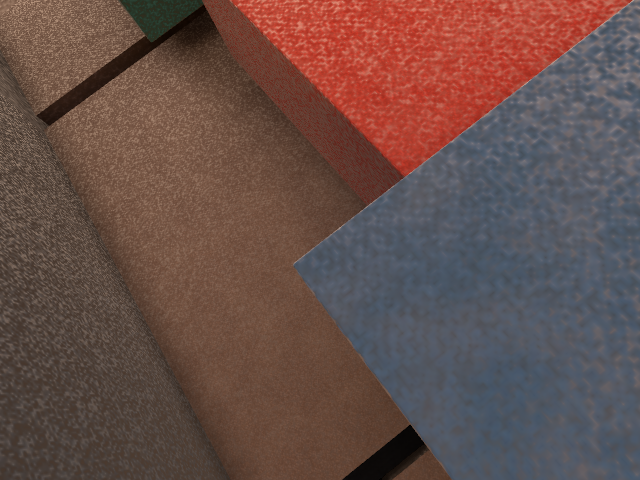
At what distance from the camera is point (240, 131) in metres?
0.654

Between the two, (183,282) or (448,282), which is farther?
(183,282)

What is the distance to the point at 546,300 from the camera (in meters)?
0.198

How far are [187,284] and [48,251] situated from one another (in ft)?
0.544

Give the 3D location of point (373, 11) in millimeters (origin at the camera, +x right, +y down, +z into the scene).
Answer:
(46, -196, 380)

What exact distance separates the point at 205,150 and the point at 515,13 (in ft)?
1.471

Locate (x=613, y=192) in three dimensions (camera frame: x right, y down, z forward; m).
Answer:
(0.137, -0.022, 0.208)

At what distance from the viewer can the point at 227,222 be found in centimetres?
60.7

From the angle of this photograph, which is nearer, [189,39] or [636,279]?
[636,279]

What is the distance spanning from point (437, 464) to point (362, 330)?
325 mm

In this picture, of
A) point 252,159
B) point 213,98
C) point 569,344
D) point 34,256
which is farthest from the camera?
point 213,98

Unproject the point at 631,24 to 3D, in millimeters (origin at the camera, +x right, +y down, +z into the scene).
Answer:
(165, -114, 235)

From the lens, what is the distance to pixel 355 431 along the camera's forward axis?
48.3cm

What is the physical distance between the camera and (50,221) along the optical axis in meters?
0.536

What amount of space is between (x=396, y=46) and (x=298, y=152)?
277 millimetres

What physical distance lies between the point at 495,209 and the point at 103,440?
0.342 m

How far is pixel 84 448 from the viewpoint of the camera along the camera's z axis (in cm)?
33.1

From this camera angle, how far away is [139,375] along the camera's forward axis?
473 millimetres

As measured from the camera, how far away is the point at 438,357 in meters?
0.199

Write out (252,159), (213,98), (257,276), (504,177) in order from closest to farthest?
(504,177) < (257,276) < (252,159) < (213,98)

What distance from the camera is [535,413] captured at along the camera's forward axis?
184 mm

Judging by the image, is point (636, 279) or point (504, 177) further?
point (504, 177)

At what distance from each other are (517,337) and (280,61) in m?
0.324
